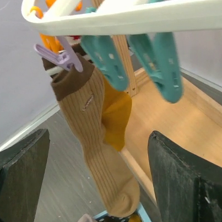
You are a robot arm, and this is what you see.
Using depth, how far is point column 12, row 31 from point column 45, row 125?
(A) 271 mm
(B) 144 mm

(A)

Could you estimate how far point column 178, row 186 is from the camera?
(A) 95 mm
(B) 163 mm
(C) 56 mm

(A)

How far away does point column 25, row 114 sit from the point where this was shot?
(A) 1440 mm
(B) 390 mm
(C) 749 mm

(C)

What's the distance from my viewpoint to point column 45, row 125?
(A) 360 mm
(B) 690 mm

(B)

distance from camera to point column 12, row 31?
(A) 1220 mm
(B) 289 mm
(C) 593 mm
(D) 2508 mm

(C)

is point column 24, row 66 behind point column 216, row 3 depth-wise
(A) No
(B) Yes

(B)

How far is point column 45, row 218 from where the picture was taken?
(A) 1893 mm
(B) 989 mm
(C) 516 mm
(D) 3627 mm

(C)

